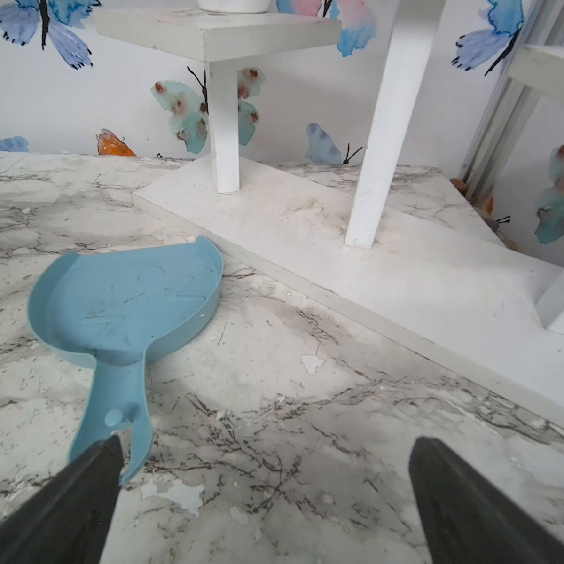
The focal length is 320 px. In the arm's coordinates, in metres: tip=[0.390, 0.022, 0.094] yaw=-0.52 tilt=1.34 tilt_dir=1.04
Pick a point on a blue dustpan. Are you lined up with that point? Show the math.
Blue dustpan: pixel (126, 302)
Spot straight below the gripper: (253, 542)
Gap right in the picture ≈ -0.103 m
Gap up in the picture ≈ 0.140 m
Picture right, in the arm's axes = (cos(yaw), sin(yaw)) = (cos(-0.52), sin(-0.52)) = (0.868, -0.497)
Picture up, in the arm's axes = (-sin(yaw), cos(yaw)) = (0.497, 0.868)
Move = gap right × picture right + gap up × picture up = -0.103 × (0.868, -0.497) + 0.140 × (0.497, 0.868) = (-0.020, 0.173) m
Target = tip + move = (0.390, 0.022) + (-0.020, 0.173) = (0.370, 0.195) m
Distance to move = √((-0.020)² + 0.173²) = 0.174 m
Lined up (within 0.02 m)? 0.174 ≥ 0.02, so no
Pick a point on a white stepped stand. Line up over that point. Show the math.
White stepped stand: pixel (415, 293)
Spot straight below the gripper: (253, 542)
Gap right in the picture ≈ 0.127 m
Gap up in the picture ≈ 0.148 m
Picture right, in the arm's axes = (cos(yaw), sin(yaw)) = (cos(-0.52), sin(-0.52)) = (0.868, -0.497)
Picture up, in the arm's axes = (-sin(yaw), cos(yaw)) = (0.497, 0.868)
Move = gap right × picture right + gap up × picture up = 0.127 × (0.868, -0.497) + 0.148 × (0.497, 0.868) = (0.184, 0.065) m
Target = tip + move = (0.390, 0.022) + (0.184, 0.065) = (0.574, 0.087) m
Distance to move = √(0.184² + 0.065²) = 0.195 m
Lined up before moving (within 0.02 m)? 0.195 ≥ 0.02, so no
